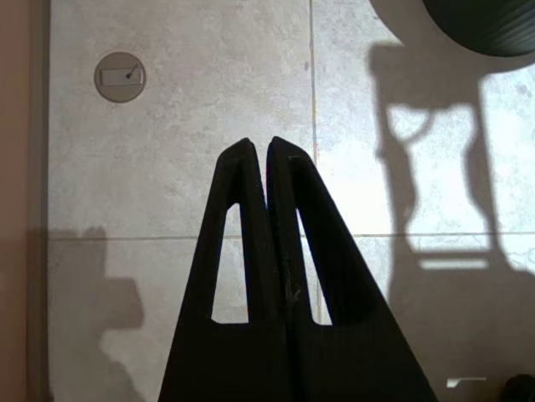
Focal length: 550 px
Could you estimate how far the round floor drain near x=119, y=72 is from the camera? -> About 63.6 cm
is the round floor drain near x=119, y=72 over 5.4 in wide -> No
